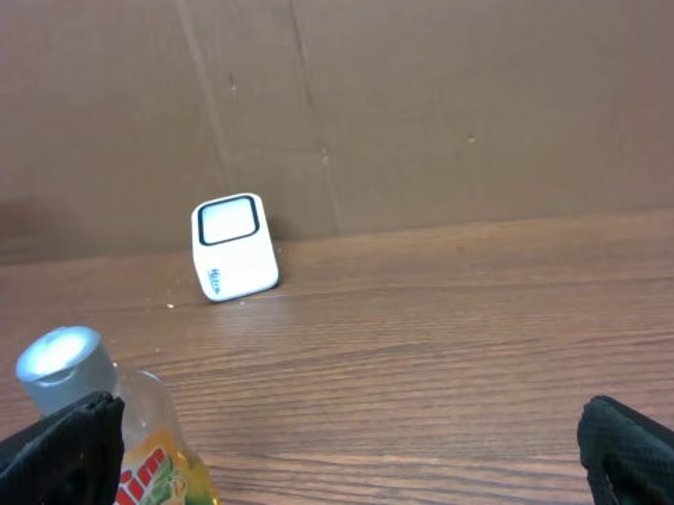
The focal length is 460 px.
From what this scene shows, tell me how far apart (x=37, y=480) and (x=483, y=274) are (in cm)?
46.6

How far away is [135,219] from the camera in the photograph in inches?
28.86

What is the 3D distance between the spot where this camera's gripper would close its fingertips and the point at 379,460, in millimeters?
234

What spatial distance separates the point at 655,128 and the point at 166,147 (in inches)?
25.09

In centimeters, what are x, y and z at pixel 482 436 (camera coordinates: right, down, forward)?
(9.9, 12.5, 30.3)

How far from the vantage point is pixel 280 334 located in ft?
1.514

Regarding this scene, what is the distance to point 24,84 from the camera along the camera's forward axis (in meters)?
0.666

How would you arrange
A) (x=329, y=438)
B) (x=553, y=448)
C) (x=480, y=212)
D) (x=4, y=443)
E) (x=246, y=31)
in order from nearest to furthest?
(x=4, y=443)
(x=553, y=448)
(x=329, y=438)
(x=246, y=31)
(x=480, y=212)

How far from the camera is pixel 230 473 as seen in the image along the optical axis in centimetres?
31.9

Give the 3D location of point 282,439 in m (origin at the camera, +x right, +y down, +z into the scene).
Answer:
(-0.039, 0.137, 0.337)

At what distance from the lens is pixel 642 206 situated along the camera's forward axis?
0.558 m

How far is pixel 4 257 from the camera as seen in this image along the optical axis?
0.831m

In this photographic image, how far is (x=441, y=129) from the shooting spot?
0.569m

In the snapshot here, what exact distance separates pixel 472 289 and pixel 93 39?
58.0cm

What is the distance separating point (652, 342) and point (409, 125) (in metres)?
0.364

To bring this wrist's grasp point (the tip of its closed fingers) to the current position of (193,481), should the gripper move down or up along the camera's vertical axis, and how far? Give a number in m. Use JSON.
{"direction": "down", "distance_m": 0.091}

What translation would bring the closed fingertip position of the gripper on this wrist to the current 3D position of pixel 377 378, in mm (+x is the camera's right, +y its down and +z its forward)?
(28, 69, 281)

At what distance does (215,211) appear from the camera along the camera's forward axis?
583mm

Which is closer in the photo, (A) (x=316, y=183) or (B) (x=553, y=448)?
(B) (x=553, y=448)

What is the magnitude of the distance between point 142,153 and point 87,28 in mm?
169

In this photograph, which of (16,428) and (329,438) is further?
(16,428)

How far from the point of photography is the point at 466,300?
45.2 cm

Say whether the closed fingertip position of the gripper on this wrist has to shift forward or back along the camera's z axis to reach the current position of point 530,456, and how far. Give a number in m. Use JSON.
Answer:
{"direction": "forward", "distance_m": 0.187}

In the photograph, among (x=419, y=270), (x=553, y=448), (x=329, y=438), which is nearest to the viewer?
(x=553, y=448)

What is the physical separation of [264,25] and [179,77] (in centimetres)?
13.9

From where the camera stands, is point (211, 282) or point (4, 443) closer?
point (4, 443)

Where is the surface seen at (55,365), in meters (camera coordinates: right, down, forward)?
(-0.111, 0.045, 0.185)
